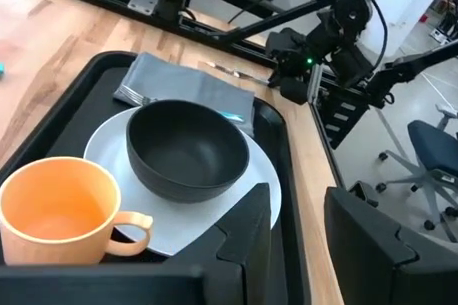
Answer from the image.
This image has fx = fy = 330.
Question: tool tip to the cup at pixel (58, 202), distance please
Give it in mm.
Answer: Looks like 304 mm.

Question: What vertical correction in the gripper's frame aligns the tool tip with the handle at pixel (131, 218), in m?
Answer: The up/down offset of the handle at pixel (131, 218) from the tool axis, in the gripper's own frame, is 0.113 m down.

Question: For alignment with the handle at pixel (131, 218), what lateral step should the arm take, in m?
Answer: For the handle at pixel (131, 218): 0.138 m to the left.

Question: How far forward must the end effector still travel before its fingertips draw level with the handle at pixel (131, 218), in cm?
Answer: Approximately 15.9 cm.

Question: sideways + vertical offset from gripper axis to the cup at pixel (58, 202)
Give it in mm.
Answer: To center the cup at pixel (58, 202) on the tool axis, the gripper moves 219 mm to the left and 110 mm down.

